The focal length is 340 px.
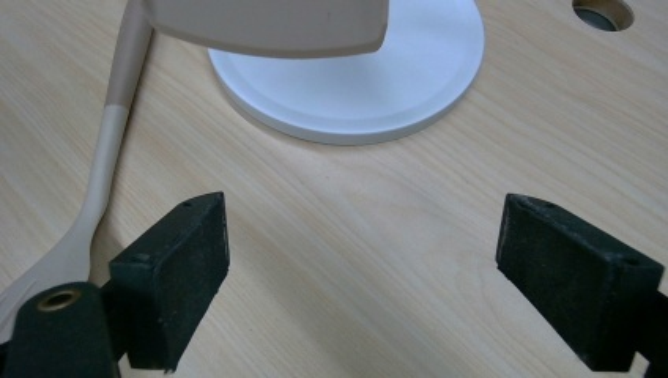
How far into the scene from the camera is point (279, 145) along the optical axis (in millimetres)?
224

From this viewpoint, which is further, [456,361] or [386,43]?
[386,43]

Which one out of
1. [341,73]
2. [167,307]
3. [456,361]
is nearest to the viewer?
[167,307]

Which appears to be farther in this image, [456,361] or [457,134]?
[457,134]

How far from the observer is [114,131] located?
8.42 inches

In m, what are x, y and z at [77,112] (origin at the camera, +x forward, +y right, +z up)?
(0.231, -0.173, 0.052)

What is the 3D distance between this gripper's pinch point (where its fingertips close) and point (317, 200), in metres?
0.10

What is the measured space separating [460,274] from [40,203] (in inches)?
9.87

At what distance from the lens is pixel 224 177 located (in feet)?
0.70

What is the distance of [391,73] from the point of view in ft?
0.79

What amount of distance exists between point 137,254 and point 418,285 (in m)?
0.16

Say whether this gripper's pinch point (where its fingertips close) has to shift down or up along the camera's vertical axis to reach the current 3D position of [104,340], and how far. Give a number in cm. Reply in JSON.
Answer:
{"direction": "down", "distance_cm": 1.7}

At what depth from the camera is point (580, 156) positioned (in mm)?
228

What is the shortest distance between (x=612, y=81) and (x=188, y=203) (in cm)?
31.1

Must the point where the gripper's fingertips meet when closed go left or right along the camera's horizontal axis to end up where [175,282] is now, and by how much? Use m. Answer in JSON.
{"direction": "left", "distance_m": 0.041}

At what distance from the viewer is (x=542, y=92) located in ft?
0.82

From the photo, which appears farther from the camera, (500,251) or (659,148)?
(659,148)

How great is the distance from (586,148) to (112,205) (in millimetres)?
308

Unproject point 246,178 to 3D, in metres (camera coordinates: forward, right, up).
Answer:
(0.214, -0.054, 0.006)

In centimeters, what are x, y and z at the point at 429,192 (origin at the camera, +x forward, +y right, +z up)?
(21.4, 6.0, -0.3)

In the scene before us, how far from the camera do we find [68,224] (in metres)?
0.20

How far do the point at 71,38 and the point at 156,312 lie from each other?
0.29 metres

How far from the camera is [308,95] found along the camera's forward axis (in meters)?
0.23

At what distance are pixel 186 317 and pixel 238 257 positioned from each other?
4.71 inches

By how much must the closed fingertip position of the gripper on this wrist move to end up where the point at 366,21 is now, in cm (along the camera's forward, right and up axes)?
(3.0, 0.5, 7.6)

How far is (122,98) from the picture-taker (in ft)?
0.73

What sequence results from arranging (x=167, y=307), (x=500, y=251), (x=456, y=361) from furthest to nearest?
(x=456, y=361) > (x=500, y=251) > (x=167, y=307)
